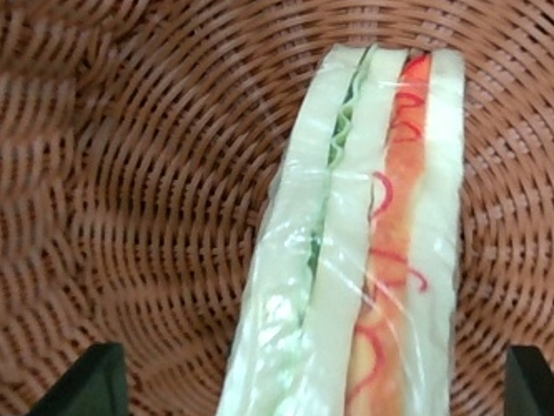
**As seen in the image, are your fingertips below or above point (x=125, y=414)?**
Above.

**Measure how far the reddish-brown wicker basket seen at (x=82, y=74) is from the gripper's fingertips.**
Approximately 13.6 cm.

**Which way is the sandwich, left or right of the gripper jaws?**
Right.

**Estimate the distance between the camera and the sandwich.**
Approximately 16.1 cm.

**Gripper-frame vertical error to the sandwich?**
2.1 cm up.

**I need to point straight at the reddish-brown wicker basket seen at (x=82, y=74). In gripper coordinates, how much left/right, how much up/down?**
8.9 cm left, 6.7 cm up.

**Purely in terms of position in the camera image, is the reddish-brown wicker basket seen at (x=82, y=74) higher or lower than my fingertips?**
Higher.

